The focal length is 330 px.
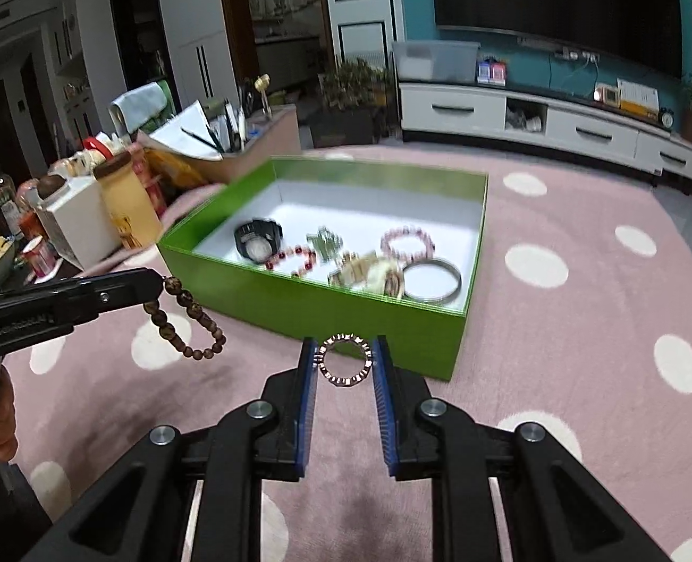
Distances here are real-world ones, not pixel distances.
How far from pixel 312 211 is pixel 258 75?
266.0 cm

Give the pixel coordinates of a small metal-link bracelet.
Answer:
(344, 360)

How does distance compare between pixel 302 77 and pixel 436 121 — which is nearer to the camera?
pixel 436 121

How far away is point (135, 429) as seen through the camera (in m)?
0.206

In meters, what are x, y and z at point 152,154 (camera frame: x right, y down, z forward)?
(-0.318, -0.204, 0.440)

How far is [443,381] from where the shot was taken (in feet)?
0.733

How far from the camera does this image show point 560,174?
1.480 ft

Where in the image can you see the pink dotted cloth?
(591, 343)

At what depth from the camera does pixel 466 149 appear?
1.662 m

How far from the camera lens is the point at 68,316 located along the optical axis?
0.105 m

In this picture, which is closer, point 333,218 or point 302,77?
point 333,218

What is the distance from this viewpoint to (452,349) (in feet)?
0.641

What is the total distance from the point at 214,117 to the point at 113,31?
3.637m

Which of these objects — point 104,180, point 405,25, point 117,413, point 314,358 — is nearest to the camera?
point 314,358

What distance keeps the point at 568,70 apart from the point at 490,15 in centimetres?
57.6

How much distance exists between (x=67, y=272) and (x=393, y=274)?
524mm

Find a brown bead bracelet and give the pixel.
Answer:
[193, 312]

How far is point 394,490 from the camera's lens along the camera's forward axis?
0.555ft

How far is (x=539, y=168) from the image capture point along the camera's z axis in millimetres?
470

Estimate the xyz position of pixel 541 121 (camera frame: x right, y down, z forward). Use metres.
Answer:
(1.090, -0.866, 1.418)
